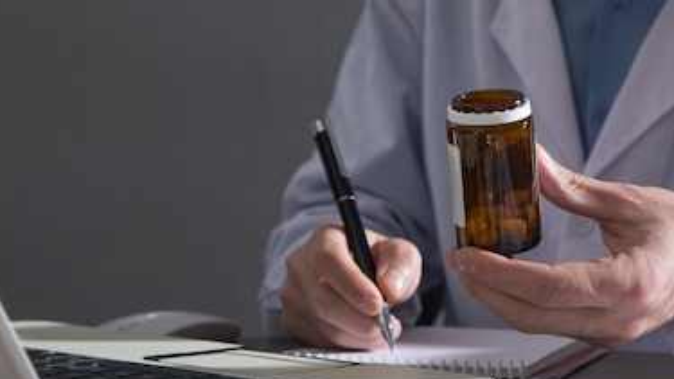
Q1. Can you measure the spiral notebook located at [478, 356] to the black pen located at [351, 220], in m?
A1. 0.12 m

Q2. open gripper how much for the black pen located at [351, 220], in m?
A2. 0.01 m

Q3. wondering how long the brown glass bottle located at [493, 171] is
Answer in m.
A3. 0.08 m

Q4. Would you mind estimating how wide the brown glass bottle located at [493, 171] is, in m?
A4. 0.04 m

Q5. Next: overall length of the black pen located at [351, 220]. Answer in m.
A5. 0.15 m

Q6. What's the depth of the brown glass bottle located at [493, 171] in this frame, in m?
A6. 1.28 m

